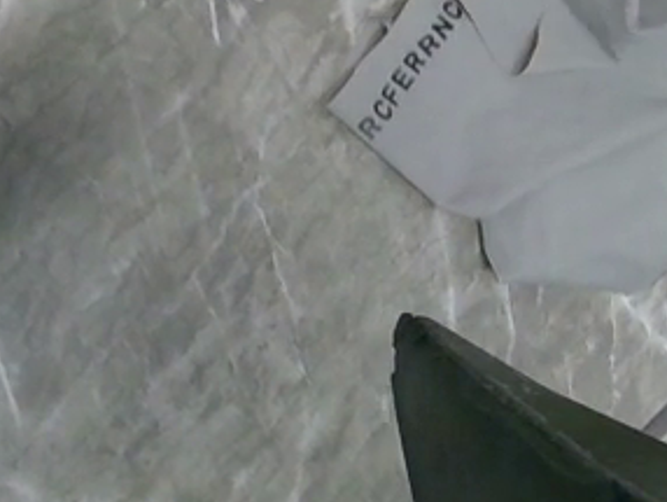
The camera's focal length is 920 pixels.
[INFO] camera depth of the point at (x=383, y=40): 342 mm
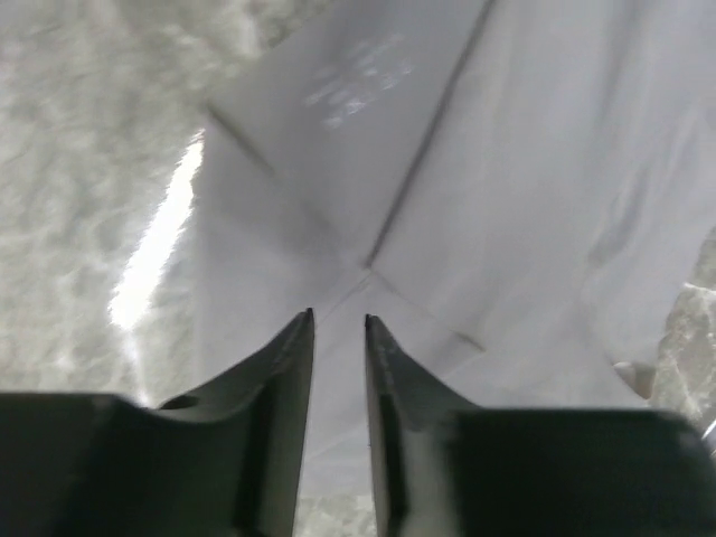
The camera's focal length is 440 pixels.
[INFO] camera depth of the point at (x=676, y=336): 233 mm
